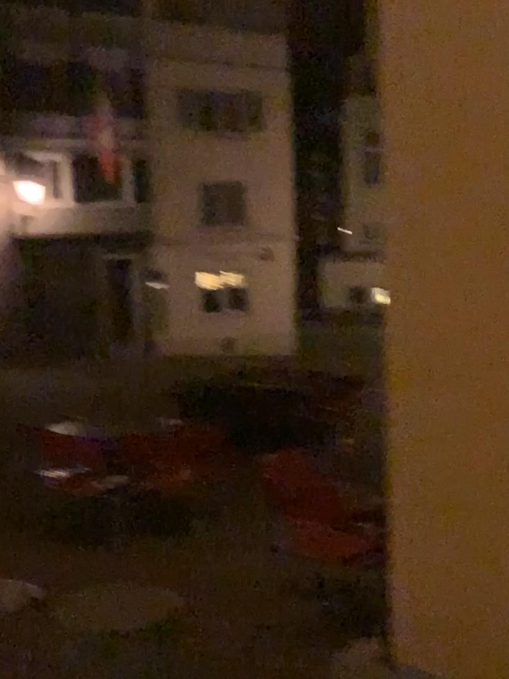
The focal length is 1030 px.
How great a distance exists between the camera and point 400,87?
119 inches

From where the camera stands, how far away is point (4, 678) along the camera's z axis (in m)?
4.15

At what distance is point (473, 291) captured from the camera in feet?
9.69

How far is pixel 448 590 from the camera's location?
3128 millimetres

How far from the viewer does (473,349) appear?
2974mm
